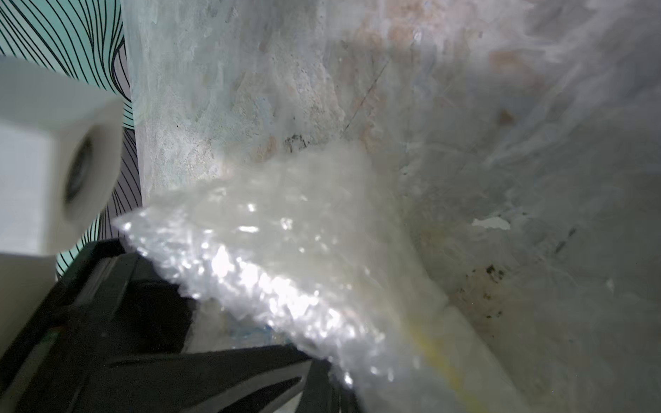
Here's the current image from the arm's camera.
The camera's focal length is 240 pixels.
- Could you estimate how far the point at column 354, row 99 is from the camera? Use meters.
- 0.112 meters
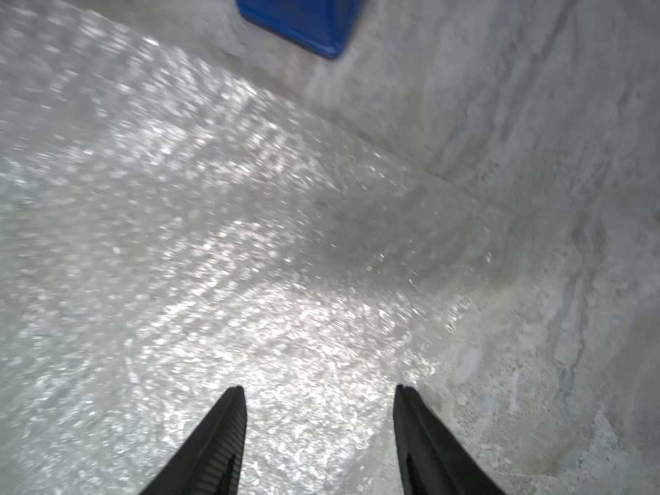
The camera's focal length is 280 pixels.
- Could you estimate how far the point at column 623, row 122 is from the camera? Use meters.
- 0.168 meters
